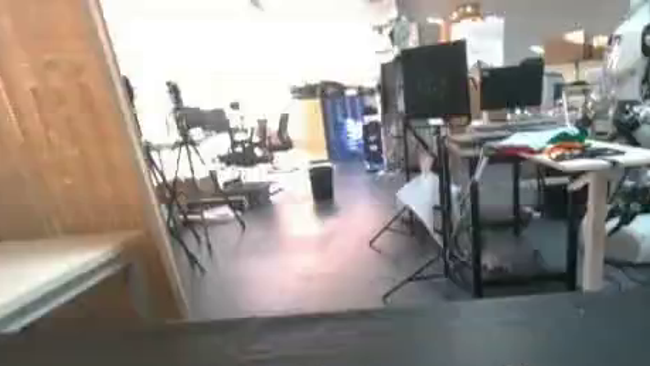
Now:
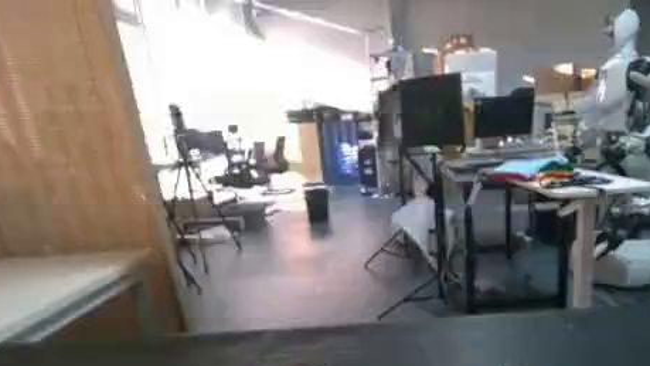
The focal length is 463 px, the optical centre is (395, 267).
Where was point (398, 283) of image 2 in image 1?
[403, 261]
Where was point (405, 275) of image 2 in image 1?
[410, 253]
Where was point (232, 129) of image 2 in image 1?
[234, 107]
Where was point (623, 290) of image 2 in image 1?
[637, 266]
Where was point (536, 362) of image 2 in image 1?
[542, 350]
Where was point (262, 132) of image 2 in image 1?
[265, 109]
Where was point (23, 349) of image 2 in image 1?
[3, 342]
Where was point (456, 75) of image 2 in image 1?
[460, 42]
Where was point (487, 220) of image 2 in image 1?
[494, 196]
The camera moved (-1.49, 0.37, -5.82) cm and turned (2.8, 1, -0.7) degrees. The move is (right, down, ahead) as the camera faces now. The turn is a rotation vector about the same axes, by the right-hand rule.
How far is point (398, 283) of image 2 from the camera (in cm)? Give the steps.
In image 1: (403, 261)
Lens distortion: small
Without the rotation = (403, 261) rotated by (-2.8, -1, 0.7) degrees = (395, 284)
Disparity in x = 395 - 398 = -3 px, too small to triangulate
Depth ≈ 322.7 cm
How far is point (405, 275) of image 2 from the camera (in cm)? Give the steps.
In image 1: (410, 253)
Lens distortion: small
Without the rotation = (410, 253) rotated by (-2.8, -1, 0.7) degrees = (402, 276)
Disparity in x = 402 - 405 = -3 px, too small to triangulate
Depth ≈ 334.1 cm
